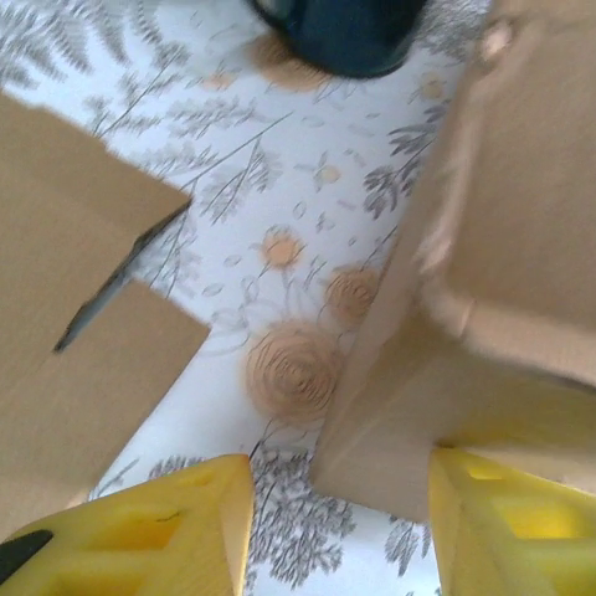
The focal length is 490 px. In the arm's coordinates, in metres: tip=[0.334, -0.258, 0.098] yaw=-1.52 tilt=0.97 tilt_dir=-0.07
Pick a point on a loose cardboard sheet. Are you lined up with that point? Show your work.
Loose cardboard sheet: at (18, 311)
Where the gripper would land, going straight down: (299, 514)
Error right in the image ≈ -0.101 m
Error up in the image ≈ 0.061 m
Image right, in the arm's axes = (cos(yaw), sin(yaw)) = (cos(-1.52), sin(-1.52)) = (0.051, -0.999)
Image up, in the arm's axes = (-sin(yaw), cos(yaw)) = (0.999, 0.051)
Move = error right · image right + error up · image up = -0.101 · (0.051, -0.999) + 0.061 · (0.999, 0.051) = (0.056, 0.104) m
Goal = tip + move = (0.334, -0.258) + (0.056, 0.104) = (0.390, -0.154) m
Length of the move = √(0.056² + 0.104²) = 0.118 m
Lined up (within 0.02 m)? 0.118 ≥ 0.02, so no
